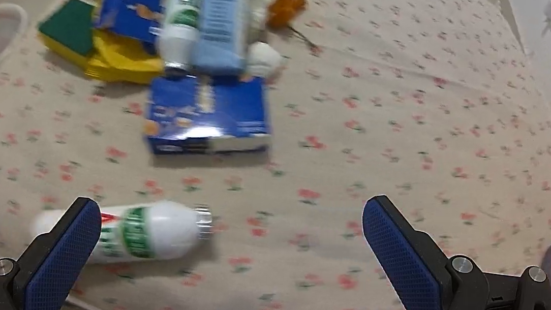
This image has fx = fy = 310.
To set a sponge in the same half of the image as the green-and-yellow sponge, should the robot put it in the right or left half? Return JSON.
Answer: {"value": "left"}
A crop window starts centred on the image; to move it farther from the green-and-yellow sponge, should it slide right or left? Return JSON.
Answer: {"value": "right"}
